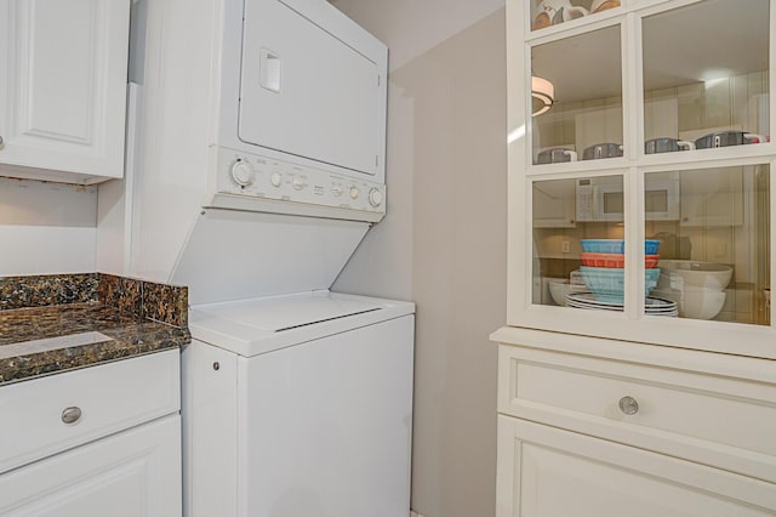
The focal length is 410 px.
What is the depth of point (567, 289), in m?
1.08
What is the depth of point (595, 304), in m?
0.99
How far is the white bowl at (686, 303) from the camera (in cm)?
92.7
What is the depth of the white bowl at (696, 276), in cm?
93.8
